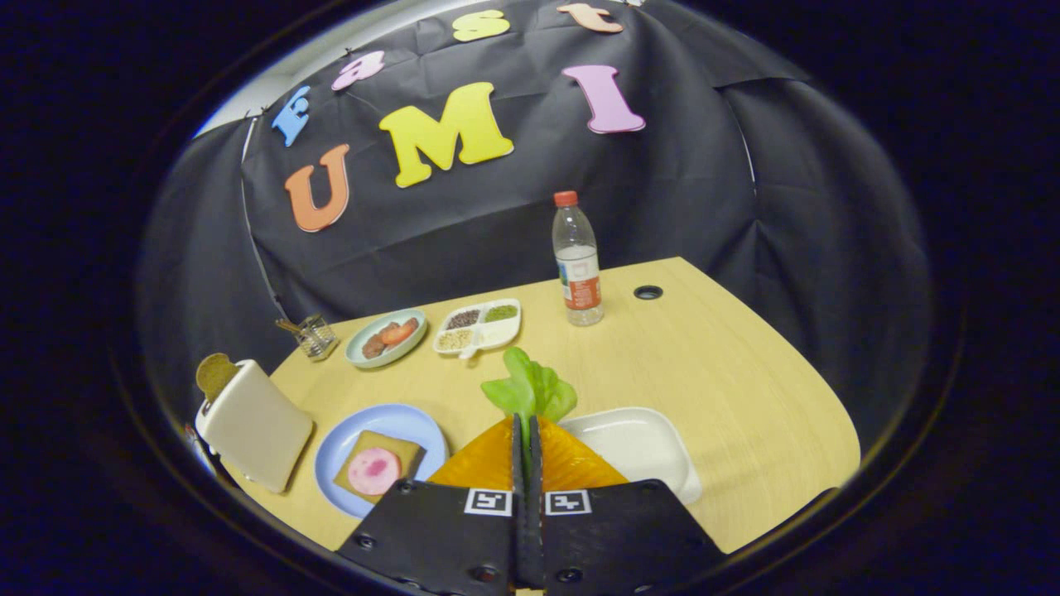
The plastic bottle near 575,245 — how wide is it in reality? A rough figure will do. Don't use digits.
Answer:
Sixty millimetres
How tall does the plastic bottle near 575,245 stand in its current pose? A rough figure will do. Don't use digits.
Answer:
Two hundred thirty-two millimetres
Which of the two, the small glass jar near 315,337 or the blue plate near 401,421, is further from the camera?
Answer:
The small glass jar
